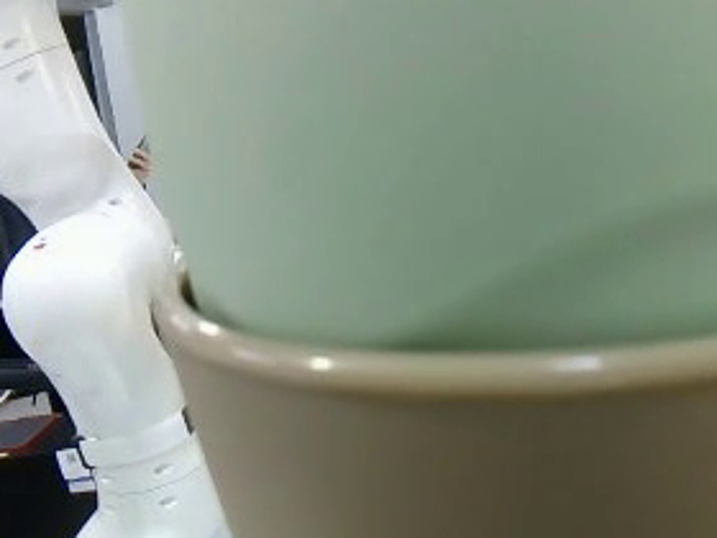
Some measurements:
Query: What's the range from the camera to pixel (444, 400)?
Result: 6.1 cm
Query: How far does pixel (372, 167) lie from the point of view of this shot?
Result: 6.2 cm
Query: Range to pixel (536, 485)?
Result: 6.2 cm
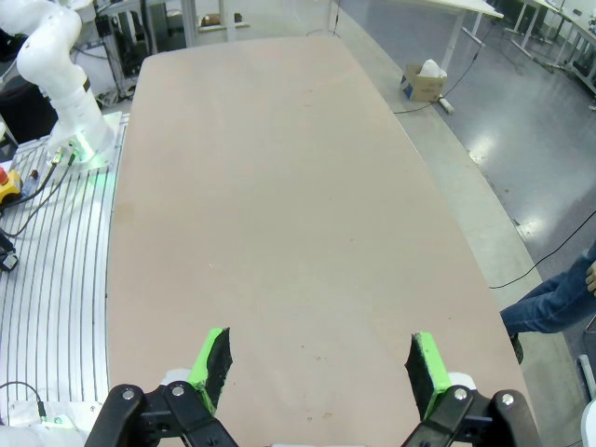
Query: What's the range from the camera to pixel (206, 267)?
Result: 49.3 cm
Query: How far does pixel (264, 86) lie from the point of view of this shot?
Result: 75.5 cm
Query: Range to pixel (261, 21)?
Result: 302.1 cm
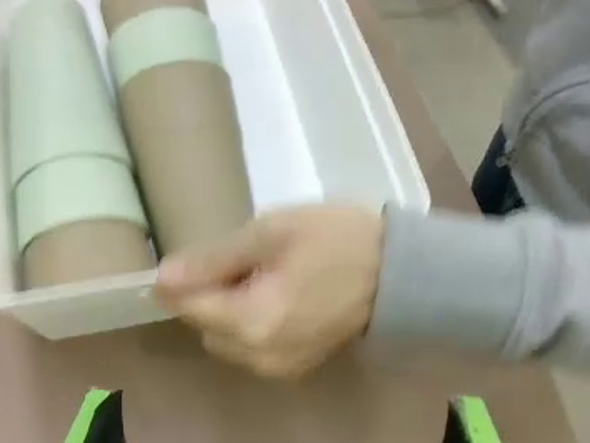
Query: What's the range from the camera to pixel (25, 278)?
Result: 33.3 cm
Query: How far does pixel (344, 134) lie from the point of view of this shot?
Result: 41.4 cm
Query: Range to pixel (80, 262)?
Result: 31.5 cm
